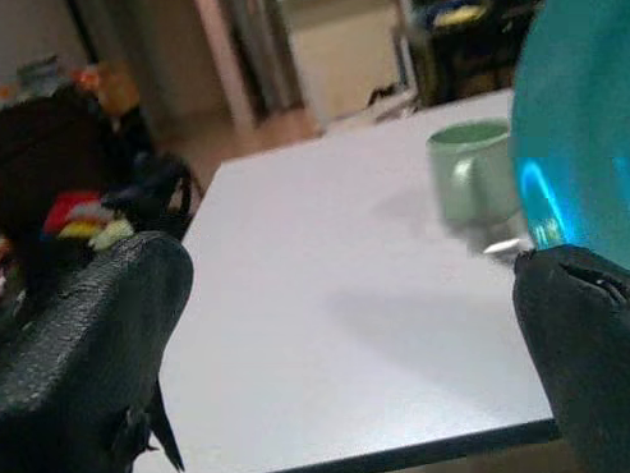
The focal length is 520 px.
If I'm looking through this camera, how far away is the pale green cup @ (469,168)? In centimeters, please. Approximately 41.8 centimeters
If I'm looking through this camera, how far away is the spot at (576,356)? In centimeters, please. Approximately 8.0 centimeters
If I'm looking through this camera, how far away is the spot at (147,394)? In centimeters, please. Approximately 8.2 centimeters
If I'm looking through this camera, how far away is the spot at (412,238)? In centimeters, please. Approximately 47.2 centimeters
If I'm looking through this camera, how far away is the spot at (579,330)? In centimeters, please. Approximately 7.9 centimeters
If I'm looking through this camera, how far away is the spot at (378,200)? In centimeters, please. Approximately 57.0 centimeters
